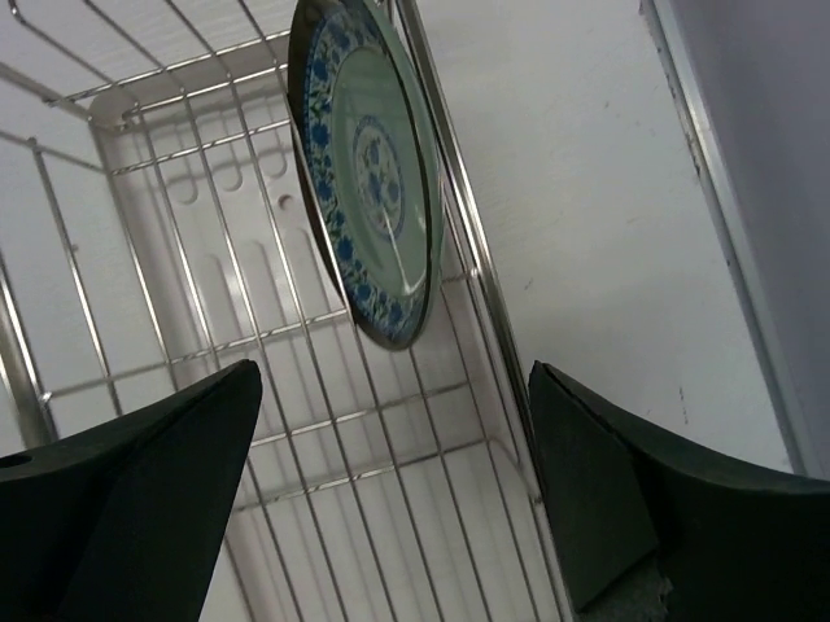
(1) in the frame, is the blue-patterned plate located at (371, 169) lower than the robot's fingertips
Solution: no
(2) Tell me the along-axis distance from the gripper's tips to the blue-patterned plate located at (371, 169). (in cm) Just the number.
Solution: 11.1
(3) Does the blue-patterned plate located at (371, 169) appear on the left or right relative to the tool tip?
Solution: left
